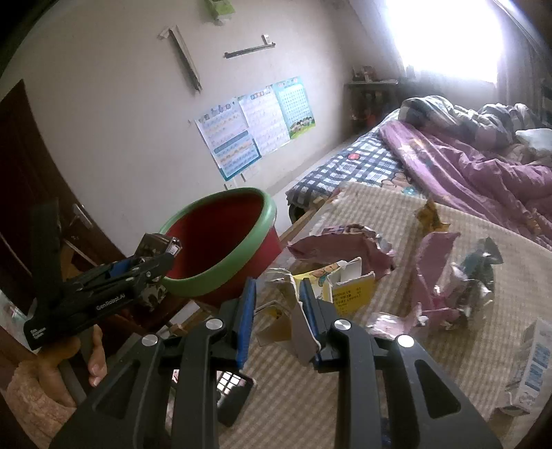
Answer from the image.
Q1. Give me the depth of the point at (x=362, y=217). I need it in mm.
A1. 327 millimetres, roughly.

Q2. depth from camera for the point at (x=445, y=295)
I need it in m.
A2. Depth: 0.172 metres.

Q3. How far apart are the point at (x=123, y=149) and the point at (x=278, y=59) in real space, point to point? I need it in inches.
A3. Approximately 57.8 inches.

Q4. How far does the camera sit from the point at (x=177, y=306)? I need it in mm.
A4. Estimated at 816 millimetres.

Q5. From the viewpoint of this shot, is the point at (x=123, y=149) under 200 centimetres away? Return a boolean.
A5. True

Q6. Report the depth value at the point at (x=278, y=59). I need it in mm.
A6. The camera is 1419 millimetres from the point at (x=278, y=59).

